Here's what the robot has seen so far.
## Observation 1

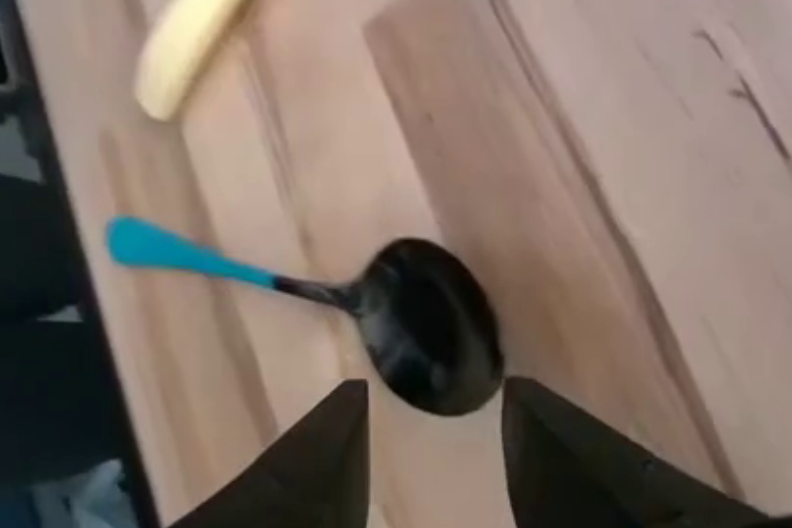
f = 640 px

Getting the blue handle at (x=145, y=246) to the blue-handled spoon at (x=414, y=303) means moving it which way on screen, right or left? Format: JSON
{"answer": "right"}

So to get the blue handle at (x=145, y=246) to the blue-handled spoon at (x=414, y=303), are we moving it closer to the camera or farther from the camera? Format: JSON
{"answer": "closer"}

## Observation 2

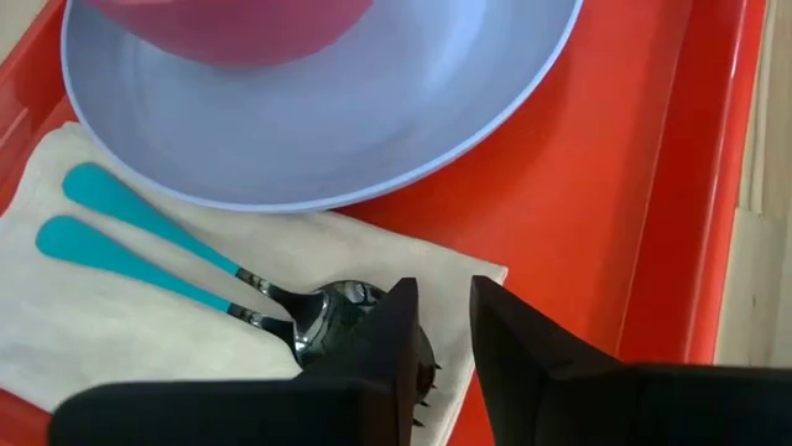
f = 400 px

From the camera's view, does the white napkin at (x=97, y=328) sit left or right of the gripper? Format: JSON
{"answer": "left"}

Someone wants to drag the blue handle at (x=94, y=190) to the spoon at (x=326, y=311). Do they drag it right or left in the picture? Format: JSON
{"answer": "right"}

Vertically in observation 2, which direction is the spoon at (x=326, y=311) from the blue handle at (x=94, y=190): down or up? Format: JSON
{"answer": "down"}

